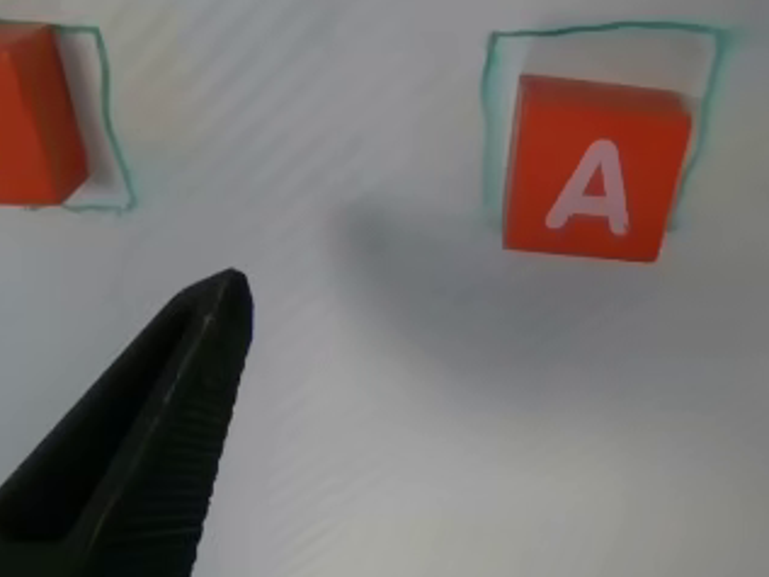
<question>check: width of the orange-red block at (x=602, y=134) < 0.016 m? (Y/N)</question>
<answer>N</answer>
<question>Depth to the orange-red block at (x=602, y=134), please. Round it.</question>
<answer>The estimated depth of the orange-red block at (x=602, y=134) from the camera is 13 cm.</answer>
